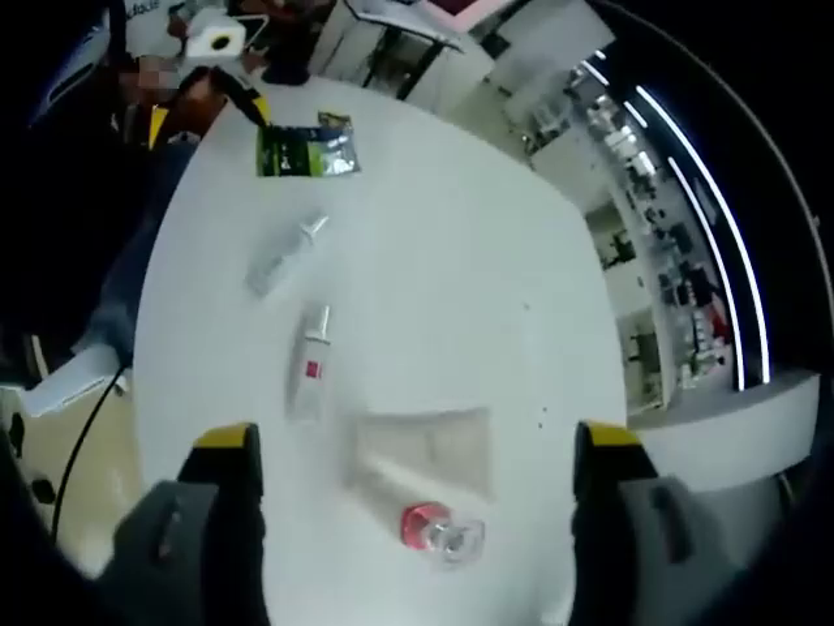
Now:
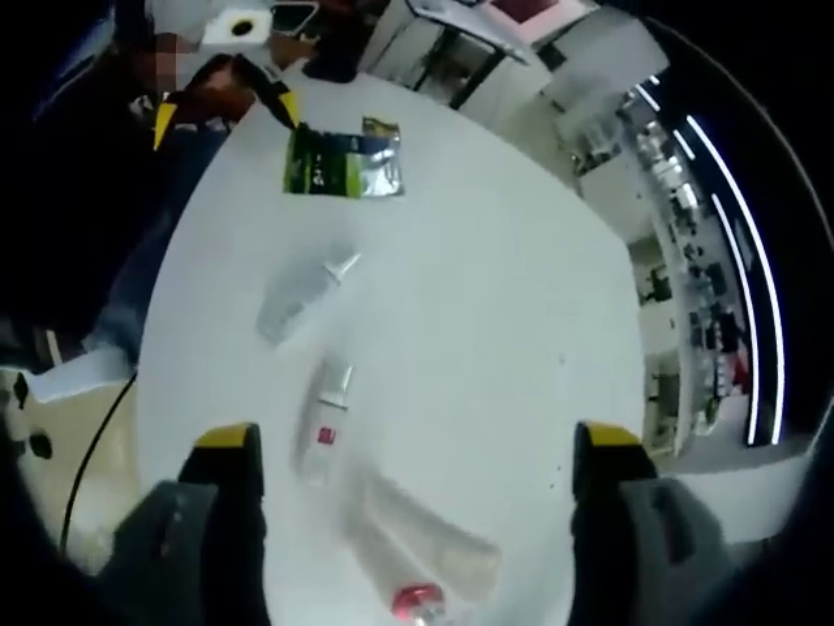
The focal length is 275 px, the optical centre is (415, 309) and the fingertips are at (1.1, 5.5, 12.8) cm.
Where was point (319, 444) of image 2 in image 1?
[308, 378]
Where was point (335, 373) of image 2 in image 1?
[315, 316]
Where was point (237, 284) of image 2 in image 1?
[224, 252]
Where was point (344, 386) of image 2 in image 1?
[325, 323]
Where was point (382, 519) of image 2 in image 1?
[377, 453]
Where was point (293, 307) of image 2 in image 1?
[275, 260]
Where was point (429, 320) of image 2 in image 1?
[394, 269]
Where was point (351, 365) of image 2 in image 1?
[329, 305]
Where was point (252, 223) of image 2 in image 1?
[232, 203]
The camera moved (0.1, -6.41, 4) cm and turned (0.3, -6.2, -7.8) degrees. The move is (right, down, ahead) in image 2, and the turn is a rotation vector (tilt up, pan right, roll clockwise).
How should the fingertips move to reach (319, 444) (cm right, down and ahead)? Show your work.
Same point in image 1: (308, 378)
Lens distortion: too large to triangulate
Depth by eye ≈ 20.8 cm
Right of the camera ≈ -8.3 cm
Down from the camera ≈ 11.7 cm
From the fingertips = (right, down, depth) - fingertips = (-8.3, 11.7, 20.8) - (1.1, 5.5, 12.8) = (-9.4, 6.2, 8.0) cm
Between the fingers? no
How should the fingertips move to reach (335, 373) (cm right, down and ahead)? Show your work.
Same point in image 1: (315, 316)
Lens distortion: small
Without the rotation = (315, 316) rotated by (-0.3, 6.2, 7.8) degrees = (347, 306)
Parallax in y = 306 - 373 = -67 px
Pixels from centre = 306 - 309 = -3 px
Depth = (focal length * move down - pixels from centre * move ahead) / parallax = (275 * (-6.41) - (-3) * 4) / (-67) = (-1762.75 - (-12)) / (-67) = -1750.75 / (-67) = 26.1 cm
Right of the camera ≈ -8.0 cm
Down from the camera ≈ 6.4 cm
From the fingertips = (right, down, depth) - fingertips = (-8.0, 6.4, 26.1) - (1.1, 5.5, 12.8) = (-9.1, 0.9, 13.3) cm
Between the fingers? no
